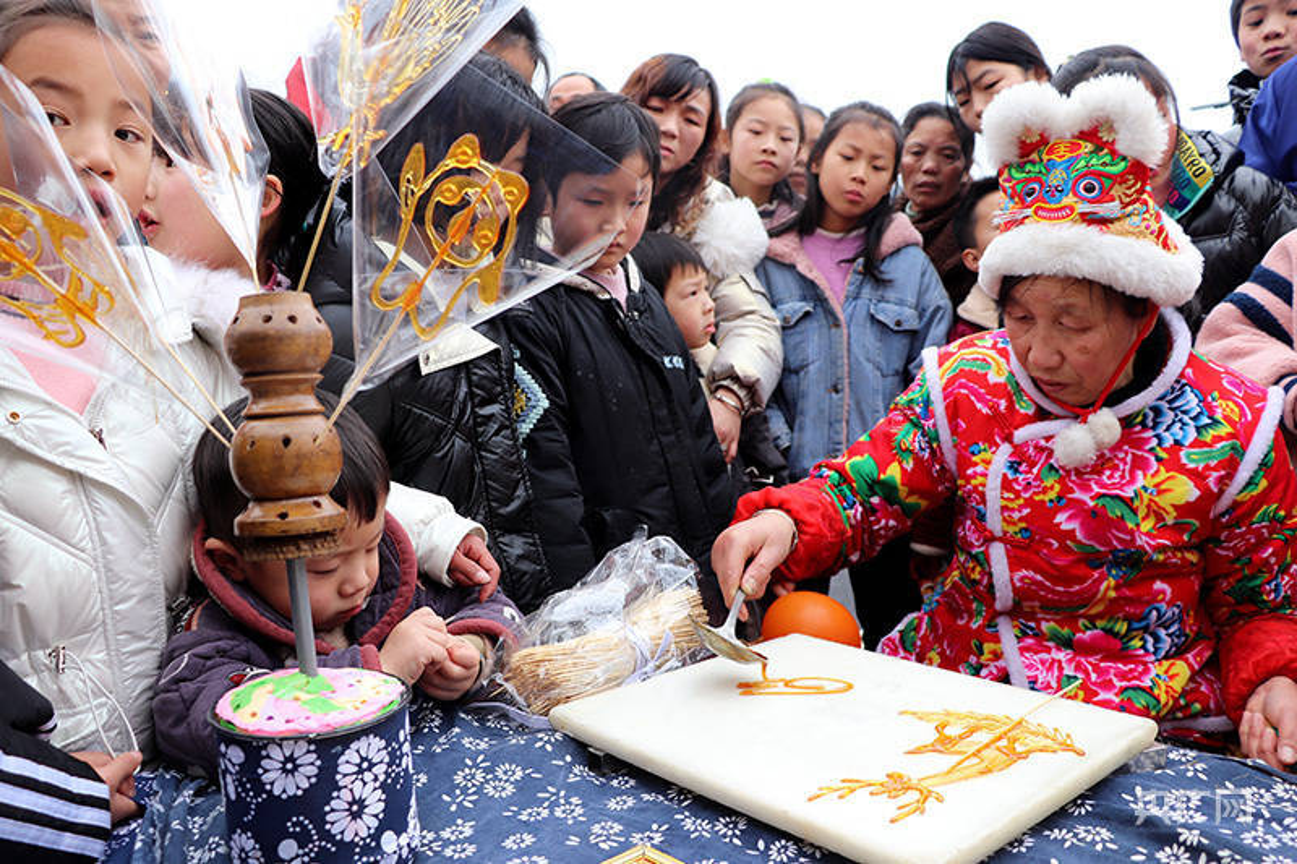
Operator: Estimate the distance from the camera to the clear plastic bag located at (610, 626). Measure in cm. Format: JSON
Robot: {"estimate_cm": 122}
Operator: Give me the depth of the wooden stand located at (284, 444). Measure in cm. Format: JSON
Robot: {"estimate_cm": 84}
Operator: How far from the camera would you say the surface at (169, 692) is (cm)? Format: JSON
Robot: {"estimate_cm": 105}
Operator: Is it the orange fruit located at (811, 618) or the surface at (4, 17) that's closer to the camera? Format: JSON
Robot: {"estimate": "surface at (4, 17)"}
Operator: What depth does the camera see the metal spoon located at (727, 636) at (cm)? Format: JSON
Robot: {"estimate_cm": 119}
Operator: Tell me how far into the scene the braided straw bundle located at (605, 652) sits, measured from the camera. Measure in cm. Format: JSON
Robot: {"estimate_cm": 118}
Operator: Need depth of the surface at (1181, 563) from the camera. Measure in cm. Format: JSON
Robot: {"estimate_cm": 127}
